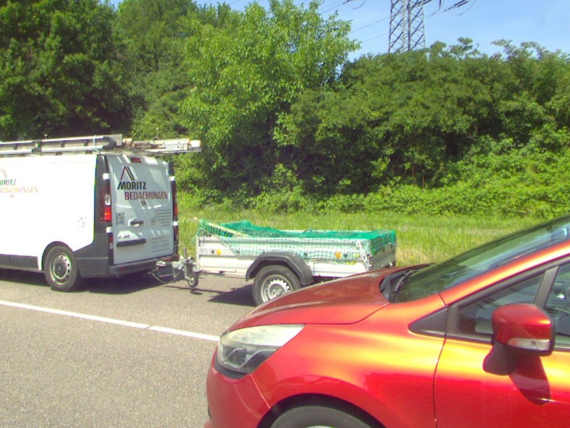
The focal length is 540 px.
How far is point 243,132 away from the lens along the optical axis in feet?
65.9

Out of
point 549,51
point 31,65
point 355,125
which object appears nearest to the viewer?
point 355,125

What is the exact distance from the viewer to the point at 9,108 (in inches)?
872

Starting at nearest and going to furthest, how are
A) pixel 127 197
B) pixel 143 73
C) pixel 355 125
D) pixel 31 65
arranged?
1. pixel 127 197
2. pixel 355 125
3. pixel 31 65
4. pixel 143 73

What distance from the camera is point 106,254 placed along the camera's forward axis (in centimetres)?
705

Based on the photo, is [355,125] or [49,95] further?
[49,95]

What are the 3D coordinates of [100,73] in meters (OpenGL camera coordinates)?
(-8.34, 6.10, -23.33)

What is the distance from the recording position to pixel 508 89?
20262 millimetres

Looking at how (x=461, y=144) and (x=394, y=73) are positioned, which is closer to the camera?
(x=461, y=144)

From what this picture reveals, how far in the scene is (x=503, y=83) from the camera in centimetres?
2002

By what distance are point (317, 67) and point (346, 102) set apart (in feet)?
5.64

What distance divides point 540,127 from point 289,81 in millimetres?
8241

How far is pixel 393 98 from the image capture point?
19155mm

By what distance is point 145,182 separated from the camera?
25.6ft

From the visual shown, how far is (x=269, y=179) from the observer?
19981 mm

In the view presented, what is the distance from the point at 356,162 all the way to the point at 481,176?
385 centimetres

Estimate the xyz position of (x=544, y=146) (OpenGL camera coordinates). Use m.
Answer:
(8.23, 2.14, -18.90)

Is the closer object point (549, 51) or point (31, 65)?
point (549, 51)

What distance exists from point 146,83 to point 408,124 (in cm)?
1709

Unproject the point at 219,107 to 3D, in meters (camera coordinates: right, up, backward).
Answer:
(-2.43, 3.82, -19.80)

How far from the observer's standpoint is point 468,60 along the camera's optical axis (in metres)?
19.0

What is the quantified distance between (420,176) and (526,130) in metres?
3.84

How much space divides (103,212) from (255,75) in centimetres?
1241
